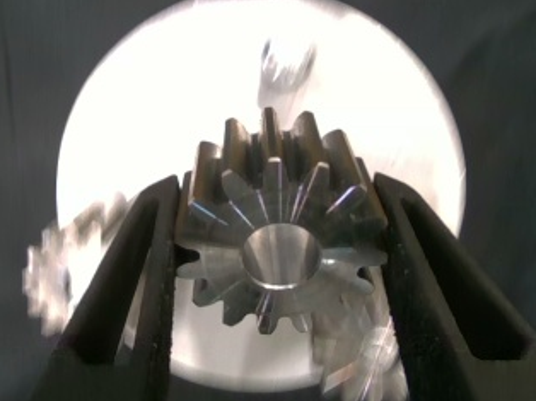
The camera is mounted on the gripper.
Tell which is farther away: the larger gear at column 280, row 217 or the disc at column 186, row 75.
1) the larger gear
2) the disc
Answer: 2
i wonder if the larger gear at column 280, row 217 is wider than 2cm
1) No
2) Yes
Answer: 2
